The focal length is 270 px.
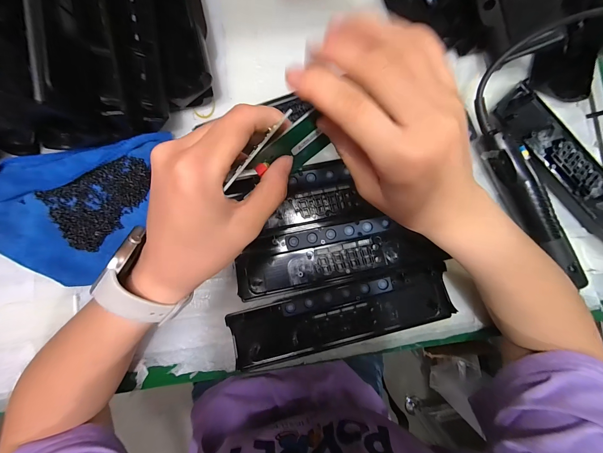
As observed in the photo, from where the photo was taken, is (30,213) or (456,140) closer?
(456,140)

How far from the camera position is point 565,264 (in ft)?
0.978

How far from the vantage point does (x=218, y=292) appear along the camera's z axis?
0.993ft

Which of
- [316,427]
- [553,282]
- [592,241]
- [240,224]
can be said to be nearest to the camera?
[240,224]

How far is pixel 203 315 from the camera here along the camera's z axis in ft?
0.989

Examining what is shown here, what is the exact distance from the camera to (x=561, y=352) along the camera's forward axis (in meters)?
0.241

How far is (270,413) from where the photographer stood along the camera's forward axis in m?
0.367

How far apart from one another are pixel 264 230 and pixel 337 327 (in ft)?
0.457

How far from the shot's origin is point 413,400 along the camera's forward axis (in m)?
1.081

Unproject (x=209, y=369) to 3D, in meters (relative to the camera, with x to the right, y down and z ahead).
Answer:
(-0.104, 0.162, 0.304)

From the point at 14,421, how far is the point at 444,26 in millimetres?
579

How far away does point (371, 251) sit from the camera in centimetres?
31.3

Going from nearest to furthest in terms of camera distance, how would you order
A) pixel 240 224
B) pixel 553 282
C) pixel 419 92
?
pixel 419 92 < pixel 240 224 < pixel 553 282

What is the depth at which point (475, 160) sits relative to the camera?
12.73 inches

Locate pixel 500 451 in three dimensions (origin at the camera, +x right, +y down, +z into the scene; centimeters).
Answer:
(16.4, 18.6, 22.2)

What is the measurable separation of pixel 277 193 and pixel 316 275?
0.159 metres

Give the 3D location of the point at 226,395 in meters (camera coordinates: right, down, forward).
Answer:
(-0.111, 0.248, 0.394)

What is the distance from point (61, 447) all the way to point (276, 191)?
0.871ft

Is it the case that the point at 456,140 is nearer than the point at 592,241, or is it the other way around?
the point at 456,140

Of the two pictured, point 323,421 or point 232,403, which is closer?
point 323,421

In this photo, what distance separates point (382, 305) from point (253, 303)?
0.485ft

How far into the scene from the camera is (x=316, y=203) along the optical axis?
31.1 cm

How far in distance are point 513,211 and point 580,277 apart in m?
0.096
